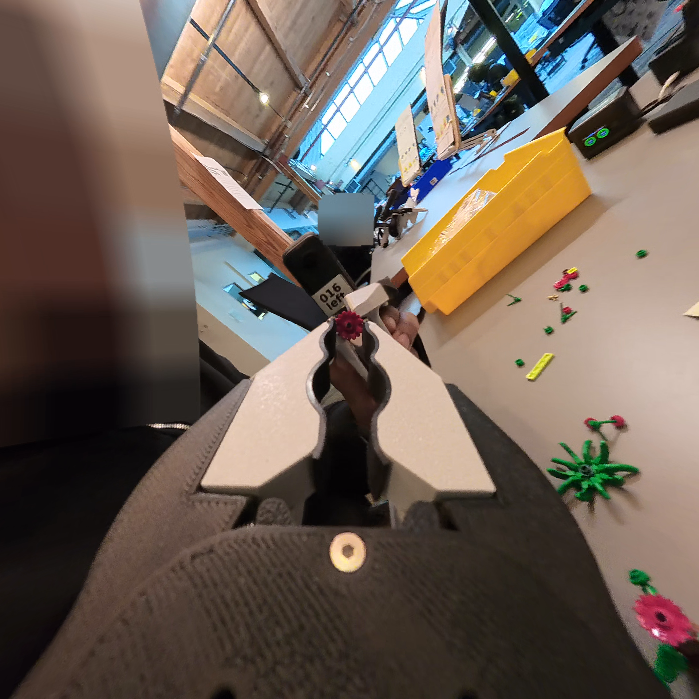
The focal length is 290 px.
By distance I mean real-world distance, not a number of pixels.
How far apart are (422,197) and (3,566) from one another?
2194 mm

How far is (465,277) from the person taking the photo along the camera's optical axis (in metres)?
0.490

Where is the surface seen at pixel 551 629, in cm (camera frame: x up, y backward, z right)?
(-4.0, -4.2, 2.9)

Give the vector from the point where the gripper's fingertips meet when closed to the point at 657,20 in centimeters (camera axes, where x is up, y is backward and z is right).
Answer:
(248.0, -207.4, 234.0)

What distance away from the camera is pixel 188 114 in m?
3.565

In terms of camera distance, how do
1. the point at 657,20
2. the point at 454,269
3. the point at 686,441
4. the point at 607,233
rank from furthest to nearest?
the point at 657,20, the point at 454,269, the point at 607,233, the point at 686,441

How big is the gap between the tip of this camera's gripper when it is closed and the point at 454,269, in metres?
0.391

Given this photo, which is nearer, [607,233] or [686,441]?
[686,441]

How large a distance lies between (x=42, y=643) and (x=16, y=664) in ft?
0.034

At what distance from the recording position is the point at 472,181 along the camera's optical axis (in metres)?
0.917

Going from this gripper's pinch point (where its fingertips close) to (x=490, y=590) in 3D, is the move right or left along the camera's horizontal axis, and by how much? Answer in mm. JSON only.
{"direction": "right", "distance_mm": 22}

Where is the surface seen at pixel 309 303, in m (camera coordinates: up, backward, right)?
(0.232, -1.475, -0.201)

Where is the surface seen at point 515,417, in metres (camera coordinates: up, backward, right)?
(-0.062, -0.267, 0.151)

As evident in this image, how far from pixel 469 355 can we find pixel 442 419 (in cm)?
33.7

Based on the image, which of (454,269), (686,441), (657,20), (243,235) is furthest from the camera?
(657,20)

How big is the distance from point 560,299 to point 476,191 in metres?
0.344

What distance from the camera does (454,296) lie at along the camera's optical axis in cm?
50.7

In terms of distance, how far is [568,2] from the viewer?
3.440 meters

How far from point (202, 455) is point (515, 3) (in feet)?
25.899

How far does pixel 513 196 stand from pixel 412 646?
524mm

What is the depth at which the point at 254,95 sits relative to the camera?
14.864ft

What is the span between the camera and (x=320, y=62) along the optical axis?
186.04 inches

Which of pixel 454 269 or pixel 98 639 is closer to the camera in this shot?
pixel 98 639

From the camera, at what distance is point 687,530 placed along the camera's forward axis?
14.4 centimetres

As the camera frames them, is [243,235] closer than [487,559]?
No

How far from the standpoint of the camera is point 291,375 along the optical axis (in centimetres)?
9.6

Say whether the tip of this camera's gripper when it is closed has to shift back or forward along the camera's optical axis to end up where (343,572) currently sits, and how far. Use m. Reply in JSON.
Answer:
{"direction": "back", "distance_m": 0.105}
